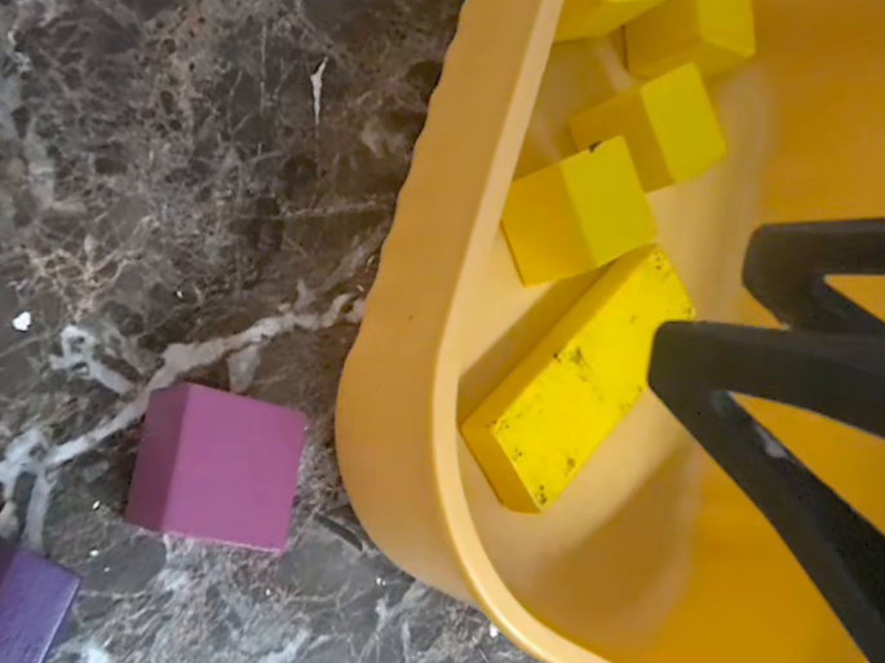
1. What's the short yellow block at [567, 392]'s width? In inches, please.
approx. 1.3 inches
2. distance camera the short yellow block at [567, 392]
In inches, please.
approx. 9.9 inches
